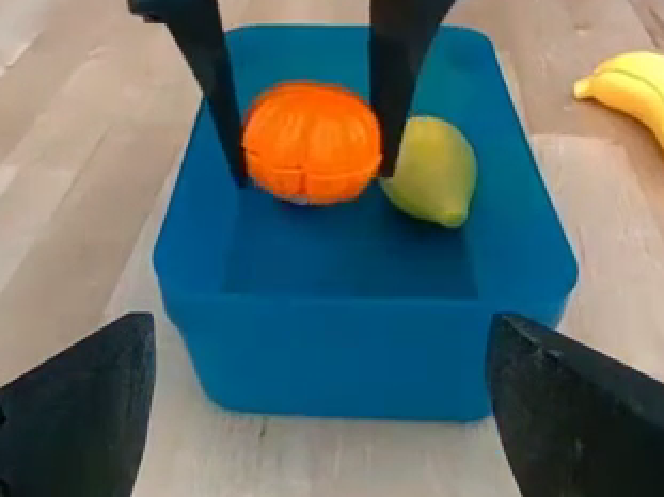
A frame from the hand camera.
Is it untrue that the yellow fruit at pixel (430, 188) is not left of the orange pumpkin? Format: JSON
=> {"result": "no"}
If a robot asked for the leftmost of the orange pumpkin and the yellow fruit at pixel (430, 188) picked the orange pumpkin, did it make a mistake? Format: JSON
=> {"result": "no"}
